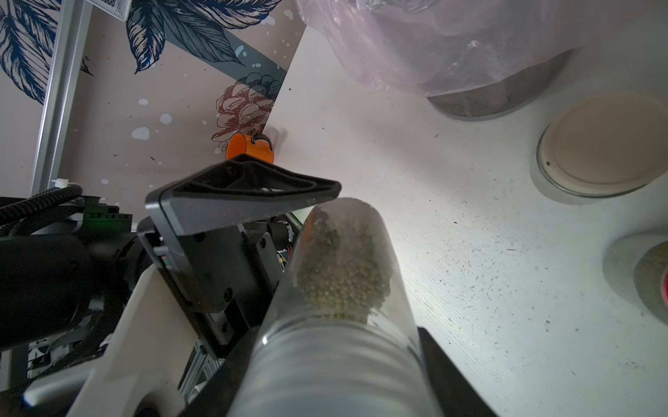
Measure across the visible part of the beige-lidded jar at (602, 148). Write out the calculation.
True span ~ 8.1 cm
Endpoints: (602, 94), (602, 197)
Span in the image = 197 - 94 = 103 px
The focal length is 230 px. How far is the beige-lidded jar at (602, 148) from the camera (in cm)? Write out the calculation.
Distance from the camera = focal length * true span / span in the image = 230 * 8.1 / 103 = 18.1 cm
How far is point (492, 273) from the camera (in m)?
0.33
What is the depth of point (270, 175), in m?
0.15
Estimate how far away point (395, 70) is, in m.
0.20
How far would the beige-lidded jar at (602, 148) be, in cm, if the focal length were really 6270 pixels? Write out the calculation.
Distance from the camera = focal length * true span / span in the image = 6270 * 8.1 / 103 = 493.1 cm
